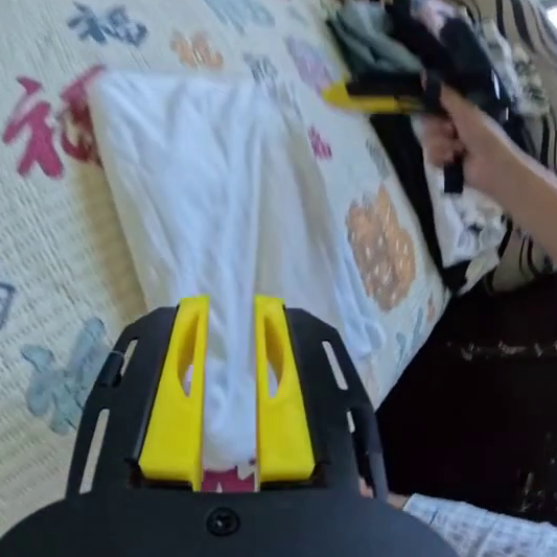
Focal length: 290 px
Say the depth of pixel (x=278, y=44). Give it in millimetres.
320 mm
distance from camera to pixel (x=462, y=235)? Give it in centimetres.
46.2 cm
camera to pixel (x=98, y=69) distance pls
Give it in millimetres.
170 mm
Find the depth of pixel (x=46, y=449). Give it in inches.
4.7 in
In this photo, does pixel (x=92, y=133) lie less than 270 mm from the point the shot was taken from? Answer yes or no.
yes
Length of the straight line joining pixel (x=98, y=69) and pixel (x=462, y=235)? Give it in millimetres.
551 mm
